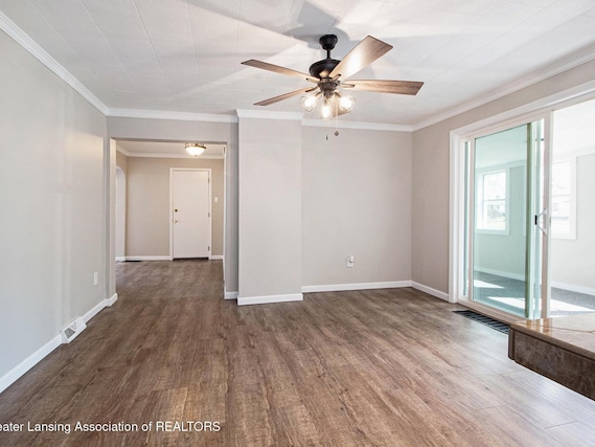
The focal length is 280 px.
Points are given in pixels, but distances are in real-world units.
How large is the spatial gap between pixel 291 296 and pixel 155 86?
2839 mm

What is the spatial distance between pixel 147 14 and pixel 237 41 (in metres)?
0.59

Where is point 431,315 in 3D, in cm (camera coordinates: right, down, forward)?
(147, 102, 324)

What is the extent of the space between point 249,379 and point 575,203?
214 inches

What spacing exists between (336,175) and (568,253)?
3.80 meters

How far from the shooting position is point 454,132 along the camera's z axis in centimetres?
364

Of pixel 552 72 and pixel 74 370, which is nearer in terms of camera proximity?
pixel 74 370

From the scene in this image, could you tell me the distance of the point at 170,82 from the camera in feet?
8.85

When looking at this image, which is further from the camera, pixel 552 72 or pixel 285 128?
pixel 285 128

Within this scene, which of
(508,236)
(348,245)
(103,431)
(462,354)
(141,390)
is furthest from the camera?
(348,245)

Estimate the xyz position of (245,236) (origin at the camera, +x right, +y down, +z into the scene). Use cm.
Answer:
(-67, 16, 354)

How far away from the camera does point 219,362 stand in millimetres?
2137

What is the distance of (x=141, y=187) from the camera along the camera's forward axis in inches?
253

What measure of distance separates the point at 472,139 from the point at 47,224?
443 centimetres

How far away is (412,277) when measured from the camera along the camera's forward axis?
175 inches

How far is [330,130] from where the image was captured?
13.5 feet

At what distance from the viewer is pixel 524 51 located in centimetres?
233

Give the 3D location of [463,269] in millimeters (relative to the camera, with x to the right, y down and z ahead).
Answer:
(2076, 578, 3690)

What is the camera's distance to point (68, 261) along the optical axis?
2.50 m

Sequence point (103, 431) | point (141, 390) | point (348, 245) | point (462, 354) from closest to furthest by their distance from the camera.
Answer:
point (103, 431) → point (141, 390) → point (462, 354) → point (348, 245)

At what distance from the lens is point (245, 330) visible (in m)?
2.77

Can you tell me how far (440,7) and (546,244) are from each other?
89.8 inches

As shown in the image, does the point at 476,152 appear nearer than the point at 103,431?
No
